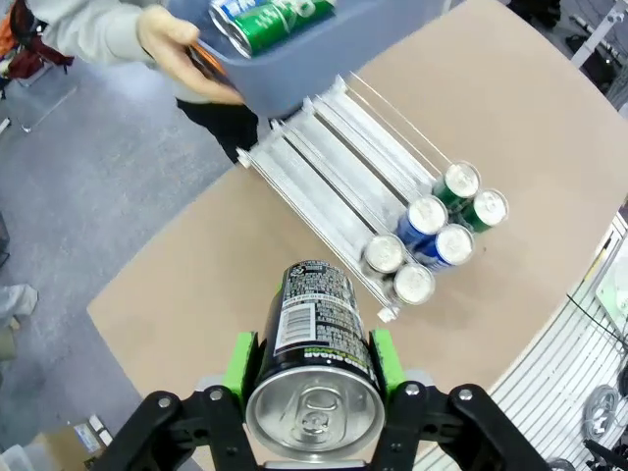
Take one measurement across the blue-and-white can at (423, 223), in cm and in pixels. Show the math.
Actual size ≈ 4.8 cm
Opposite edges: (407, 209), (435, 234)
Apparent size = √((435 - 407)² + (234 - 209)²) = 38 px
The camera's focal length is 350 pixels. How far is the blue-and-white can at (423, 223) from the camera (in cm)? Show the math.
Depth = focal length × actual size / apparent size = 350 × 4.8 / 38 = 44.2 cm
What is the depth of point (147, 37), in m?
0.311
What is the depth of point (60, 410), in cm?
135.9
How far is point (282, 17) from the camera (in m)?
0.347
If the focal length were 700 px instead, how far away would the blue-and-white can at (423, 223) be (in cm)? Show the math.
Depth = focal length × actual size / apparent size = 700 × 4.8 / 38 = 88.4 cm
